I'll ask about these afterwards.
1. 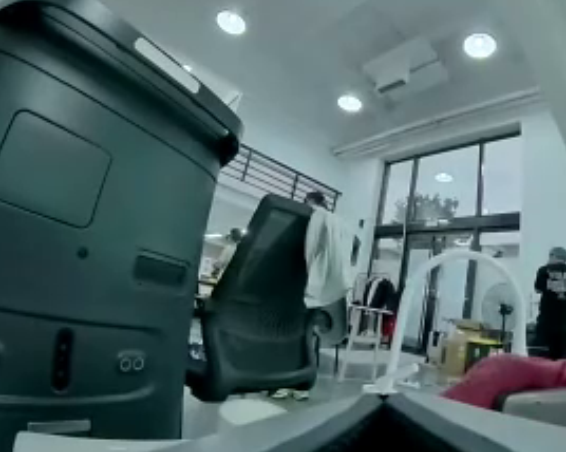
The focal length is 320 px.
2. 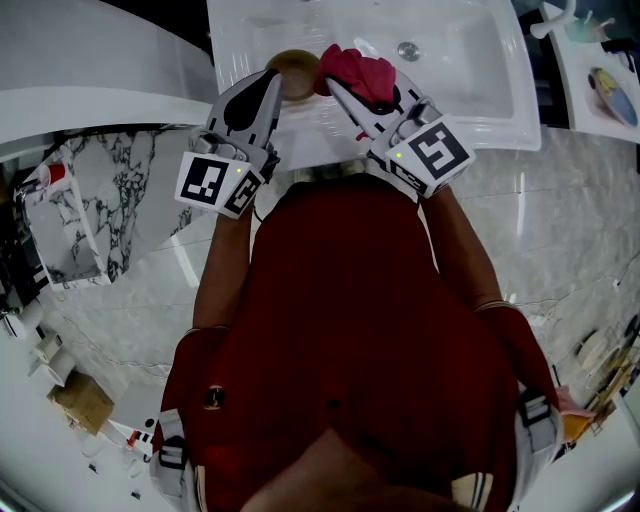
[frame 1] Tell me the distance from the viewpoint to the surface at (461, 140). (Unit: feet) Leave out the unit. 16.4
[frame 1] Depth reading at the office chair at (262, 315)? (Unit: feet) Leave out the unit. 3.3
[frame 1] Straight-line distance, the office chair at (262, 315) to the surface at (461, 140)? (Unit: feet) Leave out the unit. 17.9
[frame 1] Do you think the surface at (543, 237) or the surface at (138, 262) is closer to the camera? surface at (138, 262)
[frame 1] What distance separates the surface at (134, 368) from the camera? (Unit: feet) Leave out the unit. 1.7
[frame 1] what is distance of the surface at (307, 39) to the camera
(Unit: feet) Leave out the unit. 14.9
